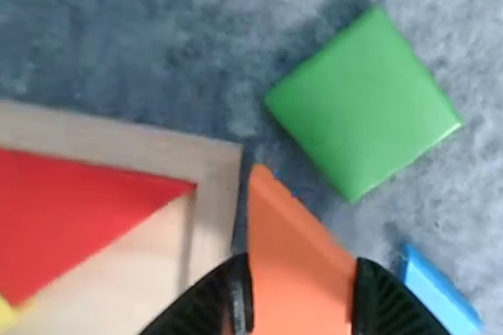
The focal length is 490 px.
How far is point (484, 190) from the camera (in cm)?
13.5
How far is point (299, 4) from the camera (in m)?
0.12
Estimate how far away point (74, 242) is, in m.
0.13
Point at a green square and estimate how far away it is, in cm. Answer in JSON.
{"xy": [364, 120], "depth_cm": 12.0}
